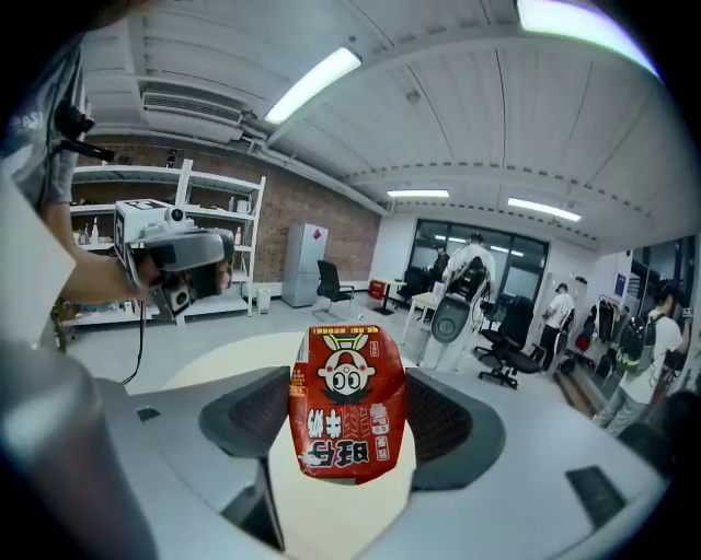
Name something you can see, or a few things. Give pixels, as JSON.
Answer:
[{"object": "crinkled red foil snack packet", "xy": [348, 404]}]

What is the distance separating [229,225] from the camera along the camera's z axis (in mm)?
2138

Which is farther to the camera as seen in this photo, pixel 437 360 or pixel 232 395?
pixel 437 360

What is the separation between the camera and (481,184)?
217.9cm

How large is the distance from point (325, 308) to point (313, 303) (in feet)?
0.84

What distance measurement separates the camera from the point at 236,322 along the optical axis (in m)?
2.02

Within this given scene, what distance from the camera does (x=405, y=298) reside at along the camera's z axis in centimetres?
420.5

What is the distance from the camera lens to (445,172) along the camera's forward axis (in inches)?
83.38

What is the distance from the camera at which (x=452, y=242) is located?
3.82 meters

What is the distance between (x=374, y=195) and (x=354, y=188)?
614 mm

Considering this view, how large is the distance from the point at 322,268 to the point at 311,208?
1504 mm

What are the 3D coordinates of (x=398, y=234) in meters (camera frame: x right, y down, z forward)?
(1.510, -1.462, 4.614)

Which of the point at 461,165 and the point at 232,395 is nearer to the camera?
the point at 232,395

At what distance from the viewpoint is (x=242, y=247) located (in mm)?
1925

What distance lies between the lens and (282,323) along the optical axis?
2316 millimetres

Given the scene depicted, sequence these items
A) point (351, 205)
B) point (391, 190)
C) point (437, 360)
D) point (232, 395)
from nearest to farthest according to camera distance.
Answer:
point (232, 395), point (437, 360), point (391, 190), point (351, 205)

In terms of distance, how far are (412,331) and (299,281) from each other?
7.292ft

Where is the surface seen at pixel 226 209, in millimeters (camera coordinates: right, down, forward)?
(-1824, -1143, 2064)
